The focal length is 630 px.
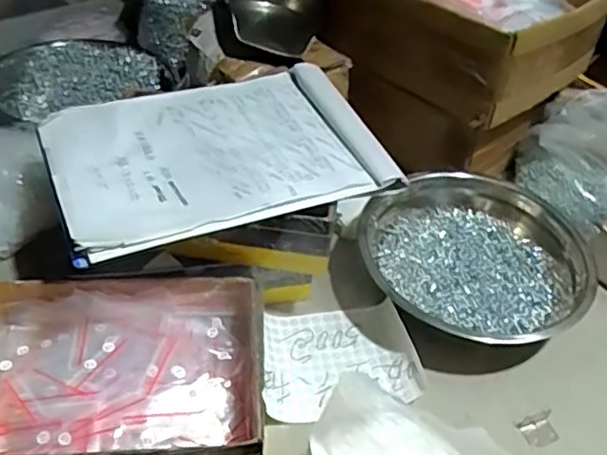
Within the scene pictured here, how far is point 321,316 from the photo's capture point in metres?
0.671

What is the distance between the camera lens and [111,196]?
0.548 m

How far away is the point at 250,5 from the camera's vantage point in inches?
33.04

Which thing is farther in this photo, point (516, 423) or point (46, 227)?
point (46, 227)

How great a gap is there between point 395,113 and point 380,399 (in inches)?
21.13

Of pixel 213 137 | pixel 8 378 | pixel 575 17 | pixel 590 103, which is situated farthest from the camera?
pixel 590 103

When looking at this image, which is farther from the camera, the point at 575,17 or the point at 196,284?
the point at 575,17

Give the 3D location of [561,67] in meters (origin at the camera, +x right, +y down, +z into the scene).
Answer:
(0.322, -0.200, 0.777)

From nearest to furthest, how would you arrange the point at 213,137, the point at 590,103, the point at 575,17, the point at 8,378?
1. the point at 8,378
2. the point at 213,137
3. the point at 575,17
4. the point at 590,103

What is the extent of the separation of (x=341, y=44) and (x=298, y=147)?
30.4 centimetres

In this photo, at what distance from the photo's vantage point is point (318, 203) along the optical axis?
569 mm

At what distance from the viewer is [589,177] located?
0.776m

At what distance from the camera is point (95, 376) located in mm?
546

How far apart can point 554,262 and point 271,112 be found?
14.49 inches

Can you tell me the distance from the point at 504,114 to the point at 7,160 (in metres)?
0.566

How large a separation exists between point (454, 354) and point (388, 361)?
0.234 feet

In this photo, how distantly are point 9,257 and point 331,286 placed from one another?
0.354 metres

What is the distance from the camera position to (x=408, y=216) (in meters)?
0.756

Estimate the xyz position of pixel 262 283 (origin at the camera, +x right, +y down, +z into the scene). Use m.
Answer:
(-0.042, 0.058, 0.651)

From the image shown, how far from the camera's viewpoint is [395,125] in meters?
0.966

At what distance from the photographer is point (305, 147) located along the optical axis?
2.021 ft

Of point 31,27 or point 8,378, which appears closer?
point 8,378

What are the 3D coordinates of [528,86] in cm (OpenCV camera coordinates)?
(26.6, -16.7, 73.8)
